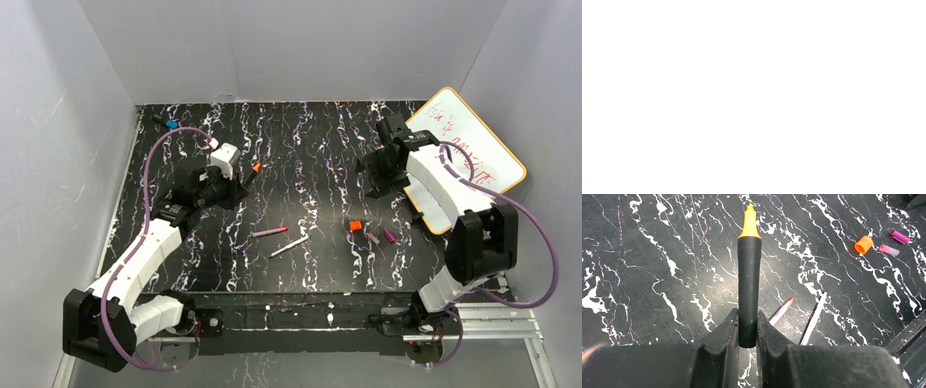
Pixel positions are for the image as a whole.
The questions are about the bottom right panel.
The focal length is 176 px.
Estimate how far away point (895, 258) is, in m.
0.379
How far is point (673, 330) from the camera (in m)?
0.276
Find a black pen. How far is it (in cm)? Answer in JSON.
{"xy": [749, 283], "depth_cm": 11.4}
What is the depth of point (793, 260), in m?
0.334
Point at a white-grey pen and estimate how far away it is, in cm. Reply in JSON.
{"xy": [814, 319], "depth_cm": 31.7}
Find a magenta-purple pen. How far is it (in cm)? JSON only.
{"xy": [781, 311], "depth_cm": 30.6}
